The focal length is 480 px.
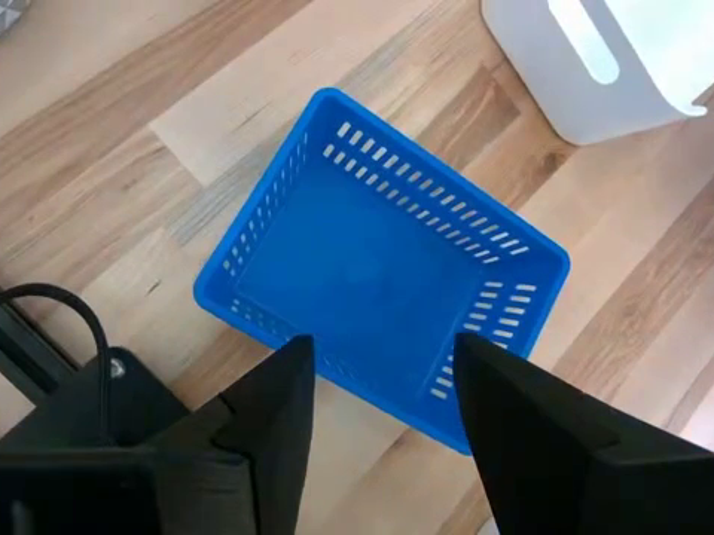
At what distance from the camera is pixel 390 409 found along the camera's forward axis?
0.704 feet

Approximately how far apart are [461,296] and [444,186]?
8.0cm

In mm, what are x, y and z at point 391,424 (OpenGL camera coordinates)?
(20, -90, -276)

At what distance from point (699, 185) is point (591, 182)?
9.6 centimetres

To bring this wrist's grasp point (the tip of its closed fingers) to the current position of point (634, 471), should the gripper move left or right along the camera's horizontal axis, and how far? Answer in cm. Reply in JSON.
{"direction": "right", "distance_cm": 2.3}

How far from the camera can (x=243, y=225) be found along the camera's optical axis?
0.200 m

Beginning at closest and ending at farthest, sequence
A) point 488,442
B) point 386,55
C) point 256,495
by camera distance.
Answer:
point 256,495
point 488,442
point 386,55

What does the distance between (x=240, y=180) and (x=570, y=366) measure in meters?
0.236

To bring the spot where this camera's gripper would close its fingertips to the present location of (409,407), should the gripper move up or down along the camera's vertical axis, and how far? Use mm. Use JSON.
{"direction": "down", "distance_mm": 47}

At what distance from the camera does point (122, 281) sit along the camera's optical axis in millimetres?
238

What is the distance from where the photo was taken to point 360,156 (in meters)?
0.250

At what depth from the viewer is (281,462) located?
7.2 centimetres

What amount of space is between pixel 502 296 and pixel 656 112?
0.125 meters

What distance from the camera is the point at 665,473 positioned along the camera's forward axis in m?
0.047

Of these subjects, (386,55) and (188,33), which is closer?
(188,33)

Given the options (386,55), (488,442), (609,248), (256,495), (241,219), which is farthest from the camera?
(609,248)

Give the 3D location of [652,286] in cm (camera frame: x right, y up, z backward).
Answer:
(20.4, -1.3, -33.8)

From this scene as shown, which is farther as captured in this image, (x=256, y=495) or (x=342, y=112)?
(x=342, y=112)

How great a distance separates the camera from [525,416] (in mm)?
73

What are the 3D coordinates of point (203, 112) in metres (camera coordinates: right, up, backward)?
(-0.082, 0.083, -0.254)

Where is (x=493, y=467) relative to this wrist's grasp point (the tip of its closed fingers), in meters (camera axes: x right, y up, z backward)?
(0.018, -0.015, 0.024)

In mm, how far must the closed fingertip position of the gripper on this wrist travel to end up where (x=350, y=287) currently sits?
163

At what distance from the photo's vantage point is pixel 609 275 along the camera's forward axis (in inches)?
12.89

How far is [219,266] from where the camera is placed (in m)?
0.199

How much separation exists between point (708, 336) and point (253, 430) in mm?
392

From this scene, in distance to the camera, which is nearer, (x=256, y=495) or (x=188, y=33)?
(x=256, y=495)
